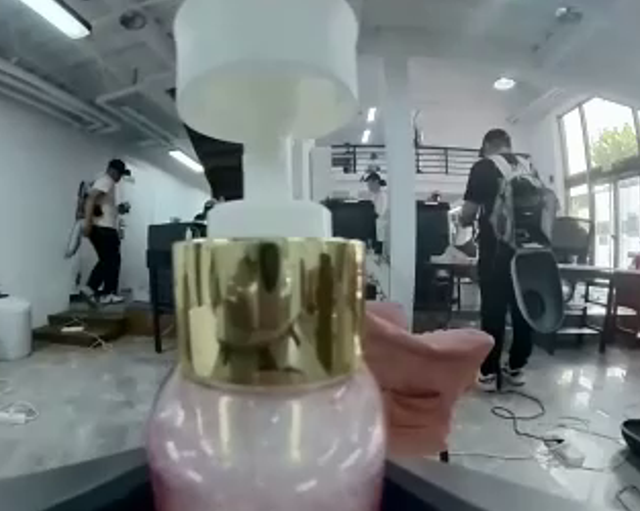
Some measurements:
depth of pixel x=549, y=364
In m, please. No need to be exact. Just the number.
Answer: 2.1
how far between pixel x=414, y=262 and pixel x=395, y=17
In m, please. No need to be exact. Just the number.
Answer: 2.2
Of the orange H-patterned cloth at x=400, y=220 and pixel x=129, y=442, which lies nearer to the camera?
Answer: Not in frame
